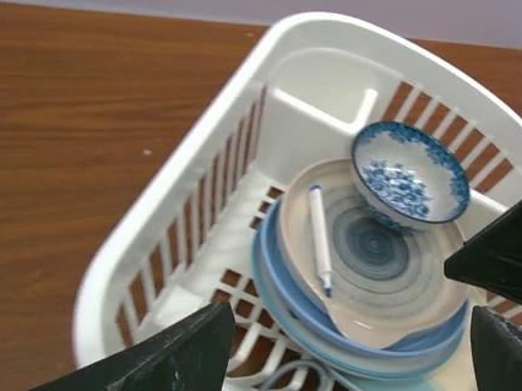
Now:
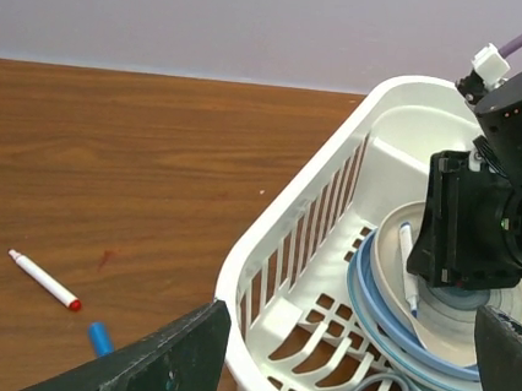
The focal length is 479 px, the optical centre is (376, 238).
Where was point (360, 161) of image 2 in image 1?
[260, 112]
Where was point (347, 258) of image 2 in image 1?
[254, 225]
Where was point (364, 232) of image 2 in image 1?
[271, 193]
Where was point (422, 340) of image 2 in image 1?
[337, 323]
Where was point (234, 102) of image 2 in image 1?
[103, 38]
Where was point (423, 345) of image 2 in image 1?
[339, 329]
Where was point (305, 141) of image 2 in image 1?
[196, 86]
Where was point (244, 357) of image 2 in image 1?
out of view
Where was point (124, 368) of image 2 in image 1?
on the gripper
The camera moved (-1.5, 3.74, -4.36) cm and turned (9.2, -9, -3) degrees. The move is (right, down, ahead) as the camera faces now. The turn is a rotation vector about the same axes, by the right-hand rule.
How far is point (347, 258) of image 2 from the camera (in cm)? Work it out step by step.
In image 1: (254, 225)
Lens distortion: small
With the camera's turn undone = (254, 225) rotated by (-9.2, 9, 3) degrees = (330, 297)
Parallax in y = 297 − 258 = 39 px
Pixels from centre = 297 − 238 = 59 px
Depth = (focal length × move down − pixels from centre × move ahead) ÷ parallax = (479 × 3.74 − 59 × (-4.36)) ÷ 39 = (1791.46 − (-257.24)) ÷ 39 = 2048.7 ÷ 39 = 52.5 cm
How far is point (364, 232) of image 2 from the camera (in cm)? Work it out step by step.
In image 1: (271, 193)
Lens distortion: small
With the camera's turn undone = (271, 193) rotated by (-9.2, 9, 3) degrees = (349, 267)
Parallax in y = 267 − 232 = 35 px
Pixels from centre = 267 − 238 = 29 px
Depth = (focal length × move down − pixels from centre × move ahead) ÷ parallax = (479 × 3.74 − 29 × (-4.36)) ÷ 35 = (1791.46 − (-126.44)) ÷ 35 = 1917.9 ÷ 35 = 54.8 cm
